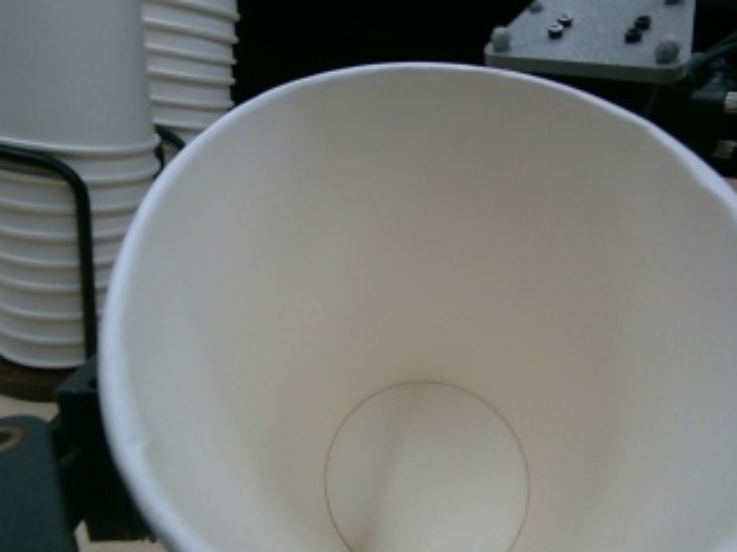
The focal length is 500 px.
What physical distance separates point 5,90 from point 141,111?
0.056 m

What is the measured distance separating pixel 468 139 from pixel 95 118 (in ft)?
0.658

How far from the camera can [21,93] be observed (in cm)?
21.7

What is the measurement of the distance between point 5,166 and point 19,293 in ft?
0.211

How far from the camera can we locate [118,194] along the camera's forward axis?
0.815 ft

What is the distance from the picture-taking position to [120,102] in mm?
239

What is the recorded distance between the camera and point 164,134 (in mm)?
308

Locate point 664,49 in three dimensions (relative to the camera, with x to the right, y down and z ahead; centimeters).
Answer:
(8.1, -6.2, 13.6)

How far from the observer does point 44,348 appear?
0.262 meters

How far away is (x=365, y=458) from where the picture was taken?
132mm

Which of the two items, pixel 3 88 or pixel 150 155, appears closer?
pixel 3 88

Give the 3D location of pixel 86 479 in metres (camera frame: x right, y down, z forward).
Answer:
(-0.039, 0.028, 0.069)

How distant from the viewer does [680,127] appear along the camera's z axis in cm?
15.4

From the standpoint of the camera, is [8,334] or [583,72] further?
[8,334]

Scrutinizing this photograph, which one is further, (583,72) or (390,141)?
(583,72)

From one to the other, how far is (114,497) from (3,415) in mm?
237

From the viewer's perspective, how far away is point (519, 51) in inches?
6.13

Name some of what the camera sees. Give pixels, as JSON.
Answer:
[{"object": "cup", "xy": [438, 286]}]
